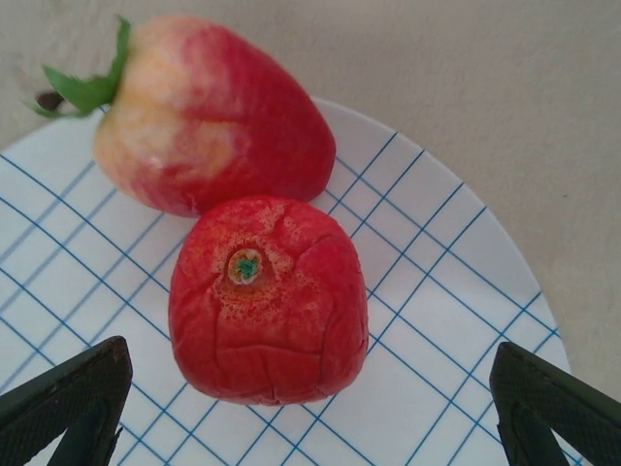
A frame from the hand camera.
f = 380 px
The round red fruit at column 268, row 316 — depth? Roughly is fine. Around 8 centimeters.
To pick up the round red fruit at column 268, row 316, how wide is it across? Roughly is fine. Around 5 centimeters.
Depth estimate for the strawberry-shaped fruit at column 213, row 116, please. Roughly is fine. Around 10 centimeters.
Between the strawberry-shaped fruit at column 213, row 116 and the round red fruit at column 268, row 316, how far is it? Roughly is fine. Around 5 centimeters.
